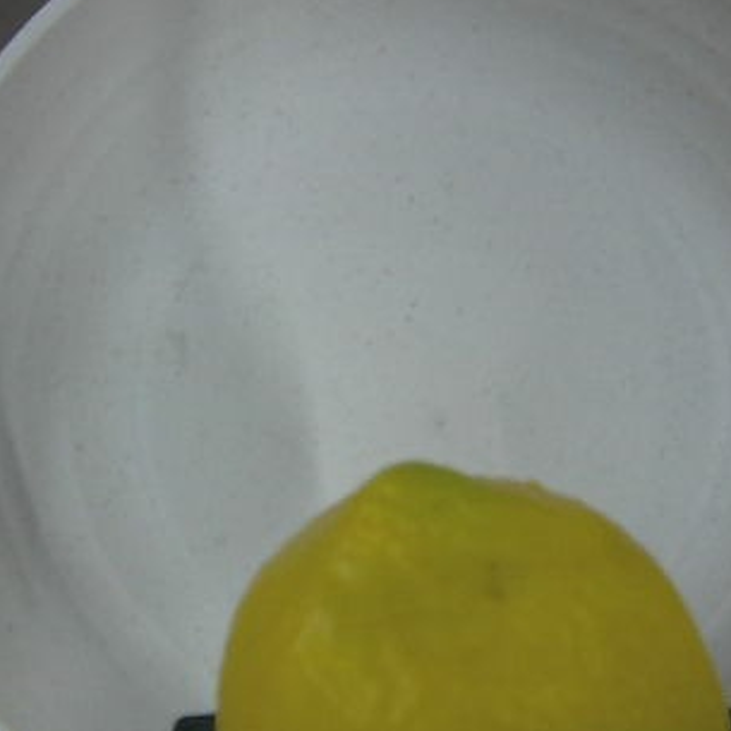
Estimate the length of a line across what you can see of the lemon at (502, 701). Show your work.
True size ~ 6.3 cm
Edges: (219, 701), (725, 701)
Apparent size = 725 - 219 = 506 px
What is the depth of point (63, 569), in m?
0.22
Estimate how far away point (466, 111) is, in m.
0.21
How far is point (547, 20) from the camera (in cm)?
19.9
